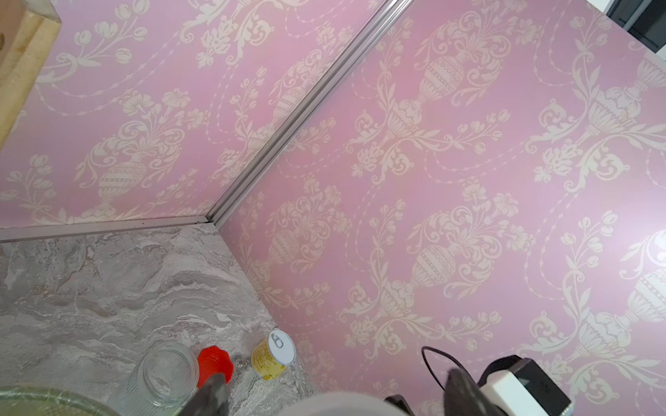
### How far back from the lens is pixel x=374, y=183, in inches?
32.0 inches.

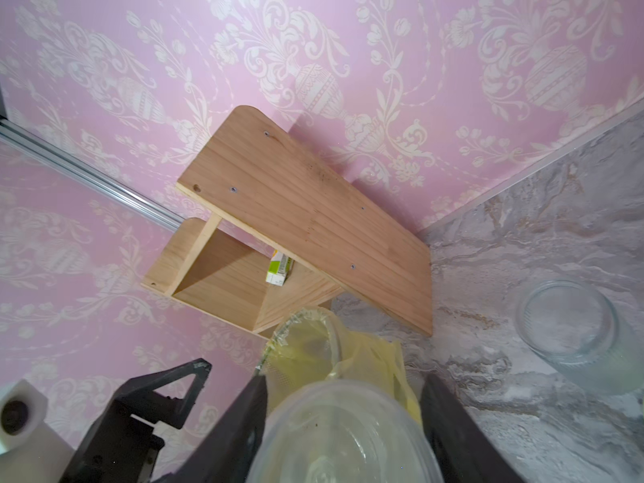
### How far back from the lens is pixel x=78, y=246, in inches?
28.6 inches.

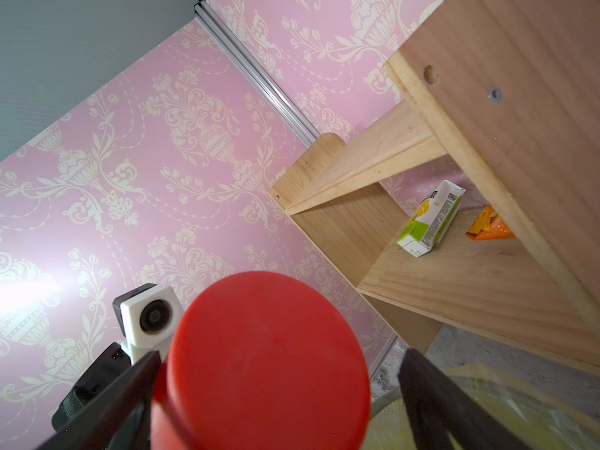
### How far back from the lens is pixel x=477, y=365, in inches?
8.5 inches.

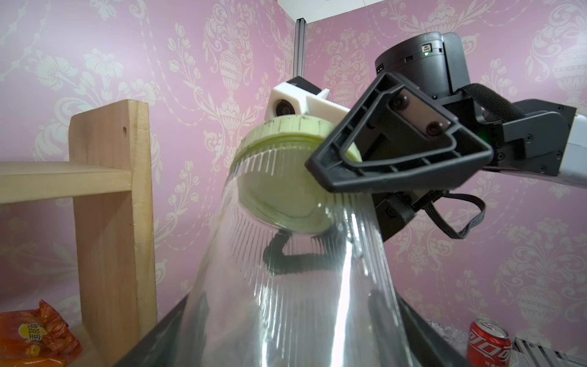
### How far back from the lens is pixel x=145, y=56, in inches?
15.7 inches.

